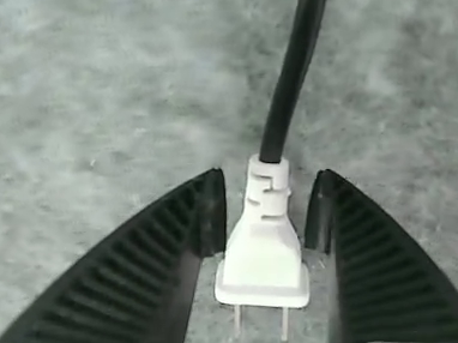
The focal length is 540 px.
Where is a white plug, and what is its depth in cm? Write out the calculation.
Pixel: (263, 270)
Edge pixels: (260, 306), (278, 164)
Size in the image = √((278 − 260)² + (306 − 164)²) = 143 px
Actual size ≈ 3.4 cm
Depth = focal length × actual size / size in the image = 540 × 3.4 / 143 = 12.8 cm
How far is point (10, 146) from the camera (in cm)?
13.7
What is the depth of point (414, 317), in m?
0.086
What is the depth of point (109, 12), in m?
0.125
